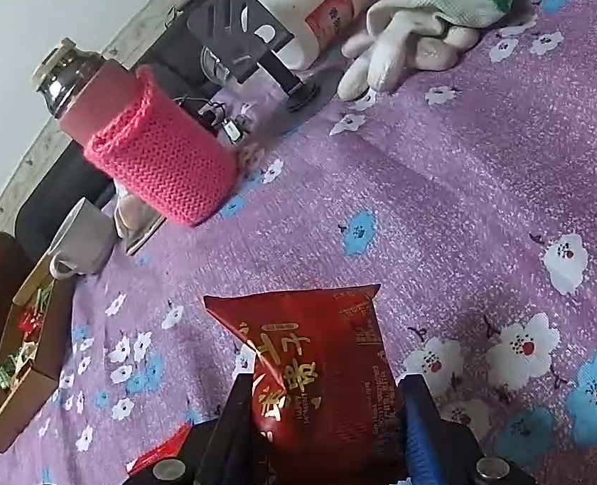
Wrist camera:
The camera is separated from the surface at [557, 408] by 10.7 centimetres.
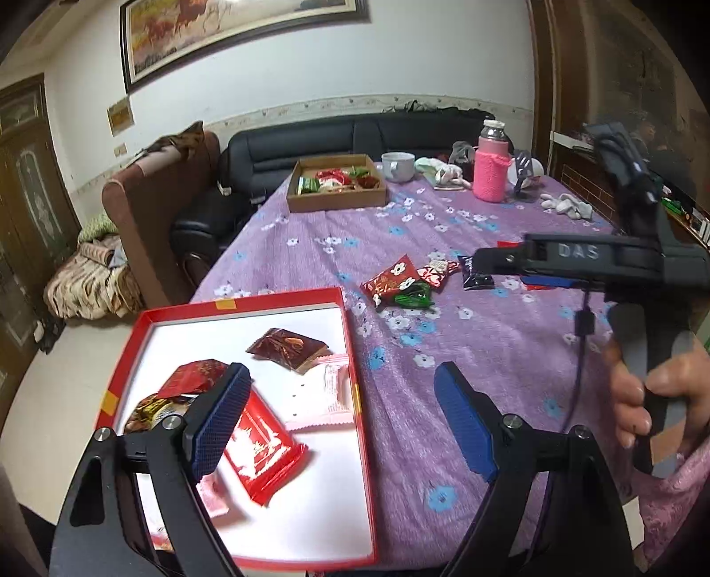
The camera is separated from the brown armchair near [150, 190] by 102.7 centimetres.
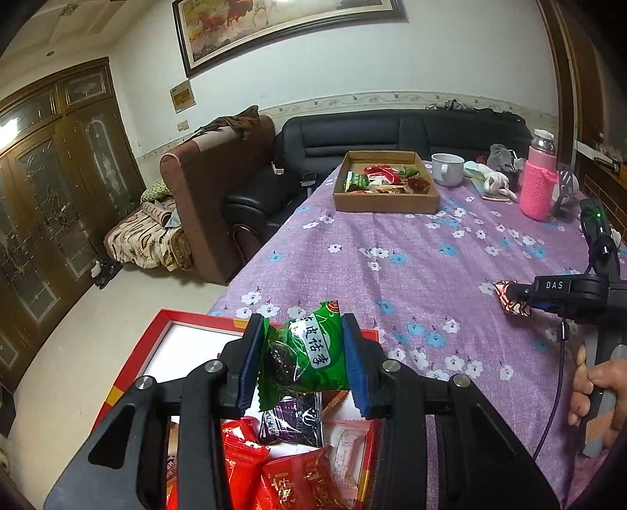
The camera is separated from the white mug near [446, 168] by 43.9 centimetres.
